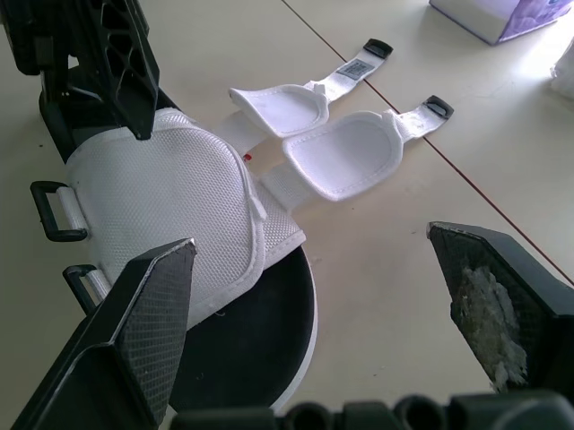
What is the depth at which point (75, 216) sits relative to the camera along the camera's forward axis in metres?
0.167

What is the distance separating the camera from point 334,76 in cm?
30.2

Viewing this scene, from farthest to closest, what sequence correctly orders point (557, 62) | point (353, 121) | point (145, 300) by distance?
point (557, 62) → point (353, 121) → point (145, 300)

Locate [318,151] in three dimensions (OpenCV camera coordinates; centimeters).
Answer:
(1.9, -3.8, 20.9)

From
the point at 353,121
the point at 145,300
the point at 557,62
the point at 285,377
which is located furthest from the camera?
the point at 557,62

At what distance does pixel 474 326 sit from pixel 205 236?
4.47 inches

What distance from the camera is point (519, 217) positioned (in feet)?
0.790

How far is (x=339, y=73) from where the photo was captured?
0.306m

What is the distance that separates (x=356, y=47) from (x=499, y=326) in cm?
32.6

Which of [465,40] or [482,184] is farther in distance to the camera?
[465,40]

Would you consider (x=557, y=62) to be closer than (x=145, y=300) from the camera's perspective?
No

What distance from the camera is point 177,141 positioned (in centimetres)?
18.1

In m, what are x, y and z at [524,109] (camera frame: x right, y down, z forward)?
(0.213, -0.096, 0.310)

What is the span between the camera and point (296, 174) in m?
0.190

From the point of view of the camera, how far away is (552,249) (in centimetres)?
22.8

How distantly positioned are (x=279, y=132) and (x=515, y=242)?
0.545ft

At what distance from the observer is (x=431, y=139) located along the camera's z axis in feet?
0.912

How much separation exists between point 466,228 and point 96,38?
0.151m

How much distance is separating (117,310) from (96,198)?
0.124 meters

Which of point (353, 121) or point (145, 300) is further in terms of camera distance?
point (353, 121)

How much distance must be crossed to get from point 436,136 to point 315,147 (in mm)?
126

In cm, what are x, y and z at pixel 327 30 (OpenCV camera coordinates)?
(4.1, -18.7, 34.9)

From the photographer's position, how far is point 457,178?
25.7cm
